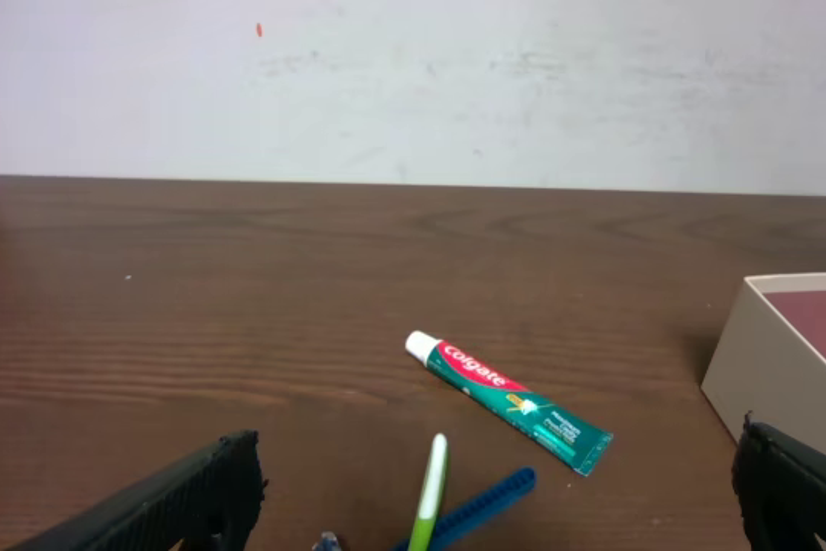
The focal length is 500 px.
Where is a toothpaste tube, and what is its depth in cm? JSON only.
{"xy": [551, 426], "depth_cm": 28.9}
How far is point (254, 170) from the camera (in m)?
0.583
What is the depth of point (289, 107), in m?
0.546
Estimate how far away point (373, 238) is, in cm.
49.0
